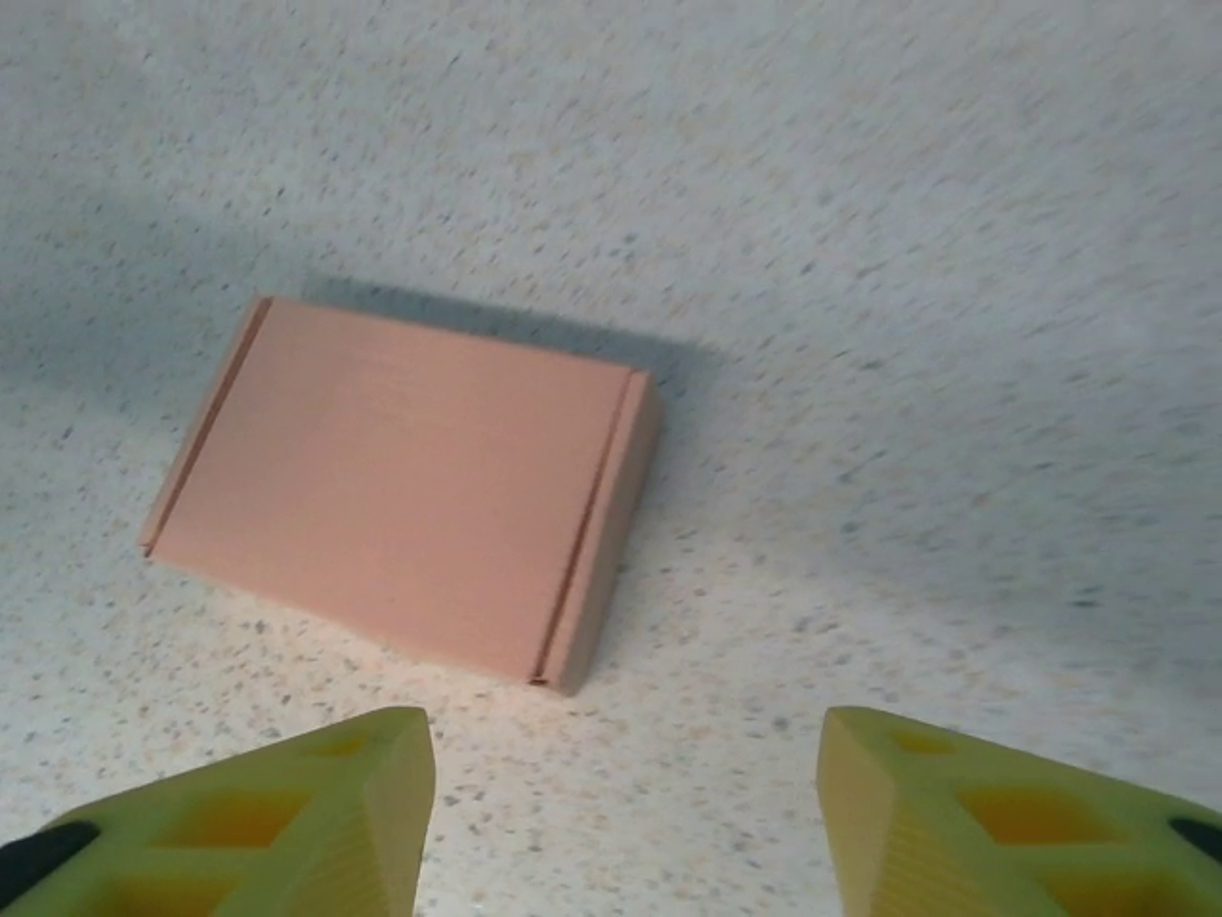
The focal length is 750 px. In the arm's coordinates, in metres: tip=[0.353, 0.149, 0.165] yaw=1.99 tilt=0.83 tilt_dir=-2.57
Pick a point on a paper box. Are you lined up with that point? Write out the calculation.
Paper box: pixel (411, 484)
Spot straight below the gripper: (700, 746)
Error right in the picture ≈ -0.085 m
Error up in the picture ≈ 0.078 m
Picture right, in the arm's axes = (cos(yaw), sin(yaw)) = (cos(1.99), sin(1.99)) = (-0.407, 0.913)
Picture up, in the arm's axes = (-sin(yaw), cos(yaw)) = (-0.913, -0.407)
Move = error right × picture right + error up × picture up = -0.085 × (-0.407, 0.913) + 0.078 × (-0.913, -0.407) = (-0.037, -0.109) m
New position = tip + move = (0.353, 0.149) + (-0.037, -0.109) = (0.316, 0.040) m
Distance to move = √((-0.037)² + (-0.109)²) = 0.115 m
Lined up (within 0.02 m)? 0.115 ≥ 0.02, so no
